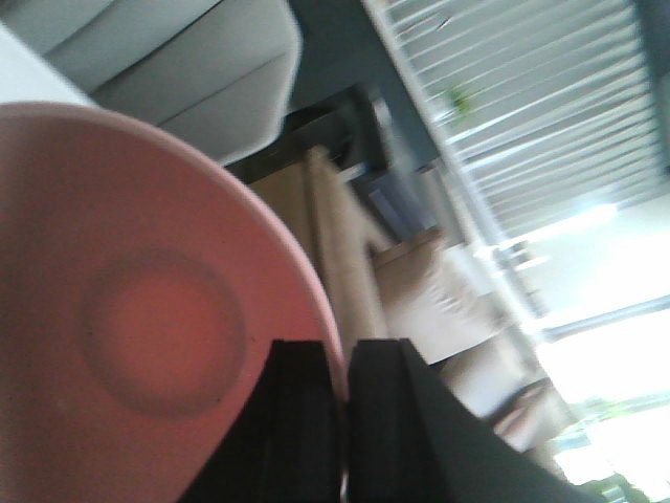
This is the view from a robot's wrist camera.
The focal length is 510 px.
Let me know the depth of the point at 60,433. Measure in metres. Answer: 0.168
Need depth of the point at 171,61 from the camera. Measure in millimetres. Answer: 1045
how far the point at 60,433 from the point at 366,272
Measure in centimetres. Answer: 125.1
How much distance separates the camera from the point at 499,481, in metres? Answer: 0.070
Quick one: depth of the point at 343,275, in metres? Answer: 1.326
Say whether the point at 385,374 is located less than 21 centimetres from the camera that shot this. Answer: Yep
